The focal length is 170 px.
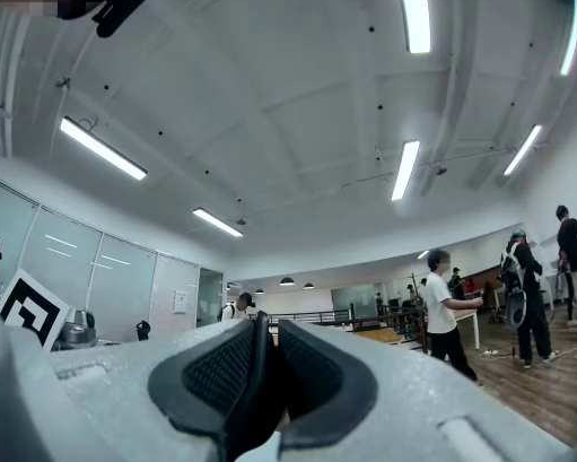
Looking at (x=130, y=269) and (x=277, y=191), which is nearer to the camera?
(x=130, y=269)

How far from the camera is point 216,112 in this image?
1.939 meters

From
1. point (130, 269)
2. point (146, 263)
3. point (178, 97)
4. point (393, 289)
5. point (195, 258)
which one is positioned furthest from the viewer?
point (393, 289)

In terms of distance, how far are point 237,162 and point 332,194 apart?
2218 millimetres

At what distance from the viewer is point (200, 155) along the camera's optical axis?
2543 mm

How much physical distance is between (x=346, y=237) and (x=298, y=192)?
5.025ft

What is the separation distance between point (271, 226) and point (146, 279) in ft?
10.818

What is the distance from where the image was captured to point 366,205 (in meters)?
4.076

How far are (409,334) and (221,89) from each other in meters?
6.268

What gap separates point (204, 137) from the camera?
2.254m

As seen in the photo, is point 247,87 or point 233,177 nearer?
point 247,87

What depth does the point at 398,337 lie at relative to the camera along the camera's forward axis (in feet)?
7.116

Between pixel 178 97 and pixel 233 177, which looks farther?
pixel 233 177

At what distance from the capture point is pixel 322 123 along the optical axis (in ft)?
7.542

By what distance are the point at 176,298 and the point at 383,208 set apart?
5060 millimetres

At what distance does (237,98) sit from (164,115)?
1.102 meters

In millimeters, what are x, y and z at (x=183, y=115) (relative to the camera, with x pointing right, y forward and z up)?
(-1435, 1860, 1652)

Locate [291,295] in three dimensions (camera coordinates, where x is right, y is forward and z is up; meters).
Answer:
(0.186, 7.347, -2.887)

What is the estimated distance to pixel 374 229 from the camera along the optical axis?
3802 mm

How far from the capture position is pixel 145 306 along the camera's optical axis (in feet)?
7.283

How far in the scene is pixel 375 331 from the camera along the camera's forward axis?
2839mm

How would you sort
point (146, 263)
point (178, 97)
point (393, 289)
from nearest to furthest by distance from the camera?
point (178, 97), point (146, 263), point (393, 289)

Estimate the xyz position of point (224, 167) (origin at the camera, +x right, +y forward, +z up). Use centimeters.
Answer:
(-116.9, 288.7, 118.1)
